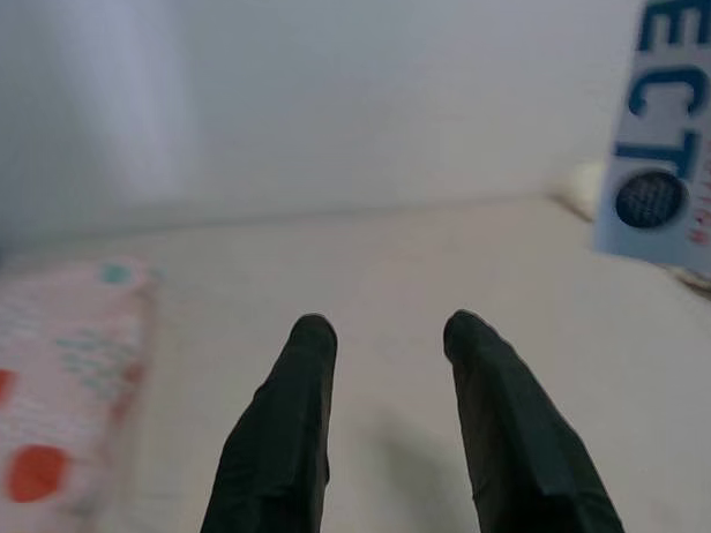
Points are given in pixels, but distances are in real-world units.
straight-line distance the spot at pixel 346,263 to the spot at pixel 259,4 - 19.0 inches
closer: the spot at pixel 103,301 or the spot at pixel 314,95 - the spot at pixel 103,301
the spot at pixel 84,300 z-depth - 24.5 inches
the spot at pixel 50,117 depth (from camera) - 33.7 inches
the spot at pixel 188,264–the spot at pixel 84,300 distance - 10.3 inches
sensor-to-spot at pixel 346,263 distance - 34.0 inches
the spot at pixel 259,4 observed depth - 32.2 inches
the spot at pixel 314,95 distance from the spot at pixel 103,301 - 20.8 inches
